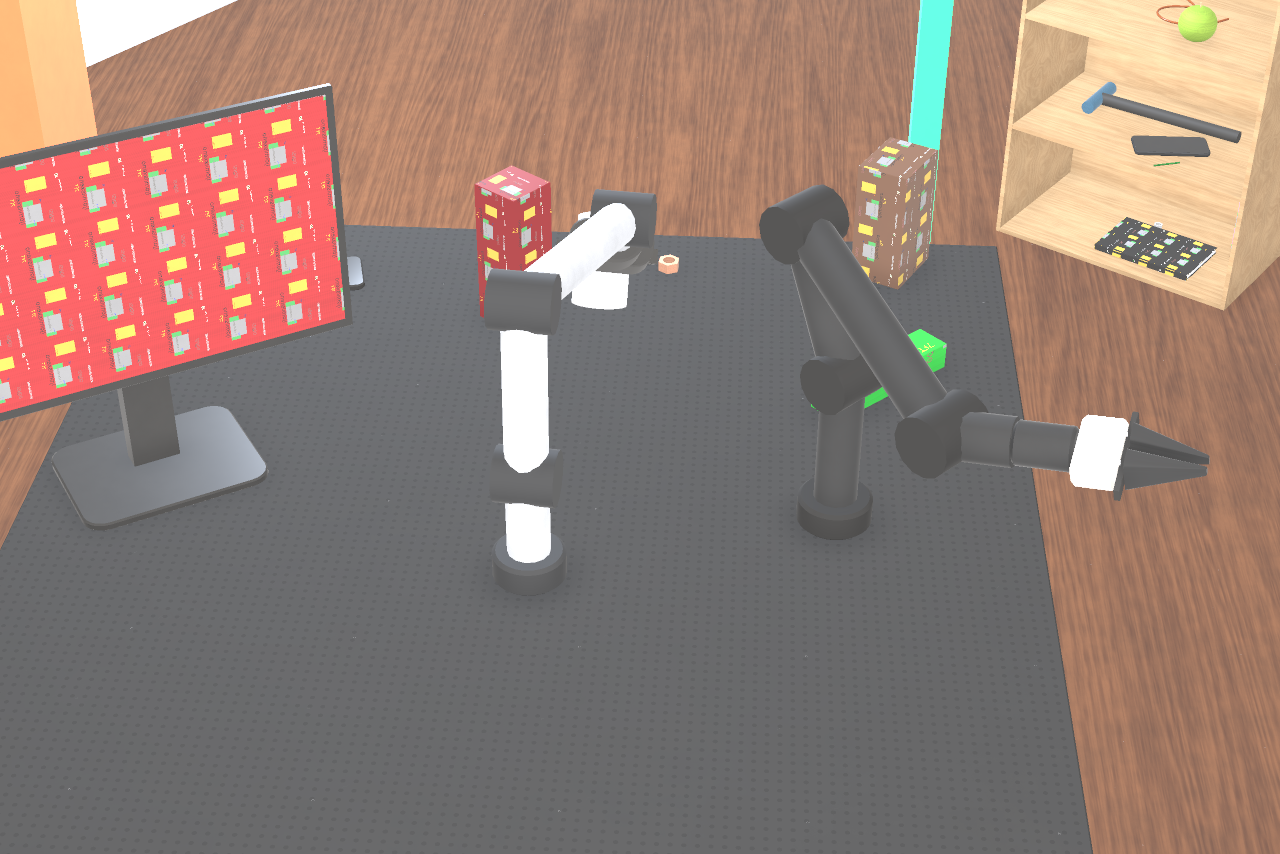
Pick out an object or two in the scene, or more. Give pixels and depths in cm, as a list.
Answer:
- box [894, 211]: 274.7 cm
- nut [668, 264]: 283.2 cm

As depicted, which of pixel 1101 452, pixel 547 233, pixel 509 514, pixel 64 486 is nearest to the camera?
pixel 1101 452

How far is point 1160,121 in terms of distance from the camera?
4.245m

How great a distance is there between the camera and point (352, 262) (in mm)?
2842

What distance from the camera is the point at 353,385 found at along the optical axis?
103.04 inches

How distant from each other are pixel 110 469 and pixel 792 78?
111.27 inches

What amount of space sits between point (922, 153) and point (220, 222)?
94.9 centimetres

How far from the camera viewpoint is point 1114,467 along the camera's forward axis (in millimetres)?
1964

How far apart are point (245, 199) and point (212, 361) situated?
0.205 meters

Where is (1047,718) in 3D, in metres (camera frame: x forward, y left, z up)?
(2.136, -0.412, -0.295)

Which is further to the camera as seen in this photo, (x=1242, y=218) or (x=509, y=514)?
(x=1242, y=218)

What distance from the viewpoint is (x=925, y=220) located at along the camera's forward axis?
2817mm

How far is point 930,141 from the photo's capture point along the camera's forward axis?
12.969ft

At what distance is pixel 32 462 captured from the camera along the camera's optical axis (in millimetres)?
3708

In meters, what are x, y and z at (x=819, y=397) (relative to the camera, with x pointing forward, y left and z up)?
(2.278, -0.194, 0.032)

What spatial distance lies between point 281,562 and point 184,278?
0.334 m

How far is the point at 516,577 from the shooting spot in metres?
2.271

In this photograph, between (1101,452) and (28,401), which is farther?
(28,401)
